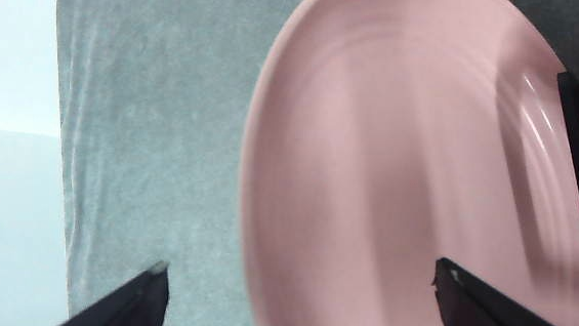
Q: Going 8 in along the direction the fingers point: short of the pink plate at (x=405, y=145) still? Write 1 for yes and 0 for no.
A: 0
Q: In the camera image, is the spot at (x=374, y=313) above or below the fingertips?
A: below
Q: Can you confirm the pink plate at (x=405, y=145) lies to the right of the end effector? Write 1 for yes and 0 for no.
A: 1
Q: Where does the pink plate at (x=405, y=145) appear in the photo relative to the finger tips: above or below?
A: above
